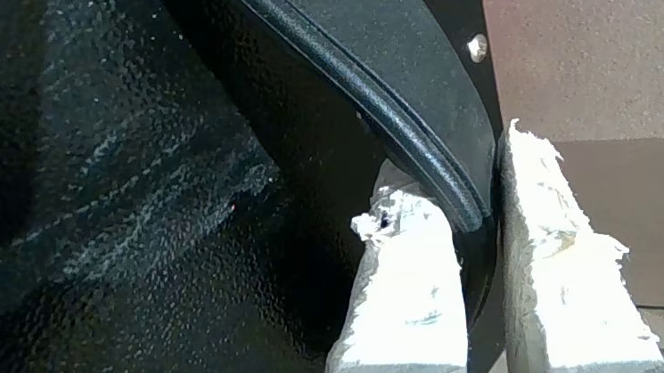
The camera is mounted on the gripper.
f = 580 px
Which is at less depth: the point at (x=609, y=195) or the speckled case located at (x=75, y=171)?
The speckled case located at (x=75, y=171).
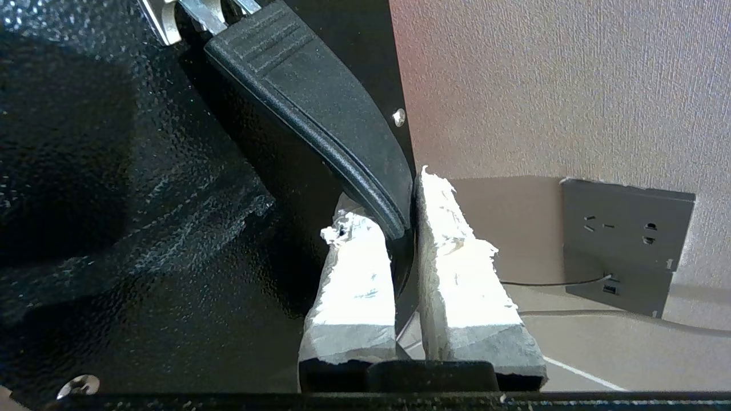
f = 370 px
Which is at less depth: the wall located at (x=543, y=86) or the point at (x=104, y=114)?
The point at (x=104, y=114).
